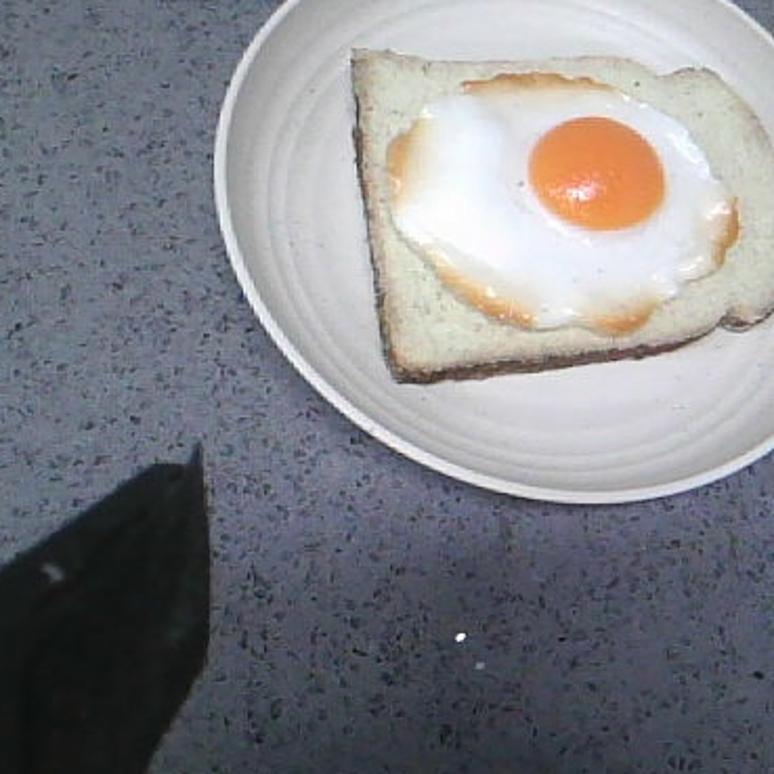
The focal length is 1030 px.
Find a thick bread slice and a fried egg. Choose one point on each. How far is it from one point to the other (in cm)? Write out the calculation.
Thick bread slice: at (435, 336), depth ≈ 28.5 cm
Fried egg: at (567, 206), depth ≈ 30.3 cm
Gap across the image ≈ 5.3 cm
Depth gap = 30.3 - 28.5 = 1.8 cm
Distance = sqrt(gap across the image^2 + depth gap^2) = sqrt(5.3^2 + 1.8^2) = 5.6 cm
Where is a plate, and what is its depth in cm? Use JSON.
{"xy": [628, 431], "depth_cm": 29.7}
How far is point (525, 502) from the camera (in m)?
0.287
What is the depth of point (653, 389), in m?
0.307
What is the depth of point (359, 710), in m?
0.253
